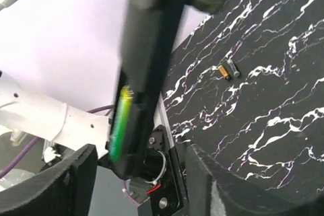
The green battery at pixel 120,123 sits 2.4 centimetres from the gripper's fingertips.
